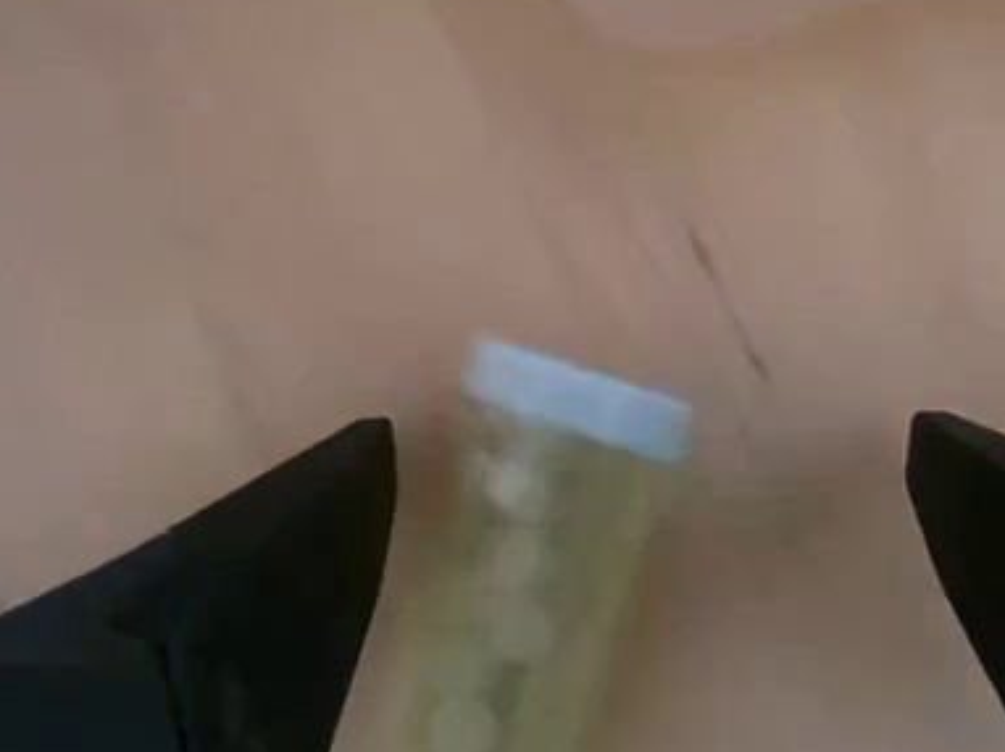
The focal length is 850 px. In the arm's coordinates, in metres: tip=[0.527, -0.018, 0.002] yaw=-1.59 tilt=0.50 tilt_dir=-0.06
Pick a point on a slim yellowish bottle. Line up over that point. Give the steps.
Slim yellowish bottle: pixel (532, 564)
Spot straight below the gripper: (662, 456)
Error right in the image ≈ -0.017 m
Error up in the image ≈ -0.013 m
Image right, in the arm's axes = (cos(yaw), sin(yaw)) = (cos(-1.59), sin(-1.59)) = (-0.019, -1.000)
Image up, in the arm's axes = (-sin(yaw), cos(yaw)) = (1.000, -0.019)
Move = error right * image right + error up * image up = -0.017 * (-0.019, -1.000) + (-0.013) * (1.000, -0.019) = (-0.013, 0.017) m
Goal = tip + move = (0.527, -0.018) + (-0.013, 0.017) = (0.514, -0.001) m
Length of the move = sqrt((-0.013)^2 + 0.017^2) = 0.021 m
Lined up to begin with (within 0.02 m)? 0.021 >= 0.02, so no
